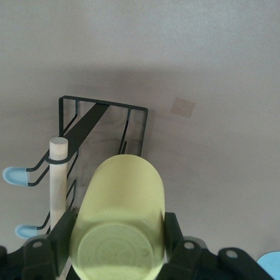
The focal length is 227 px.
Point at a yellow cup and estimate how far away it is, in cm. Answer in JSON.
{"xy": [121, 218], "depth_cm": 12.9}
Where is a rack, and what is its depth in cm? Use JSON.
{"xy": [87, 123], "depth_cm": 24.5}
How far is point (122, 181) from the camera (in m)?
0.166
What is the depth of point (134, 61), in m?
0.306
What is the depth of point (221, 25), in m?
0.278
